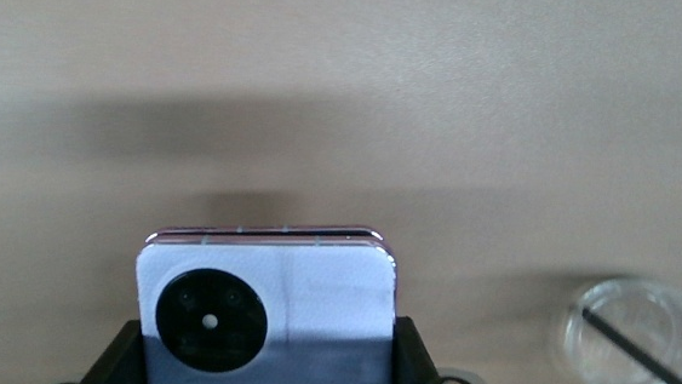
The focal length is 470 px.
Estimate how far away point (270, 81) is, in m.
0.219
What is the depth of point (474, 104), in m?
0.217
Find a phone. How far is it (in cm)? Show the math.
Position in the image: (269, 322)
Edge pixels: (144, 338), (391, 338)
Size in pixels = 391 - 144 = 247 px
True size: about 7.0 cm
Distance from the camera = focal length * true size / size in pixels = 470 * 7.0 / 247 = 13.3 cm
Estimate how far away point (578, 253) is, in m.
0.224
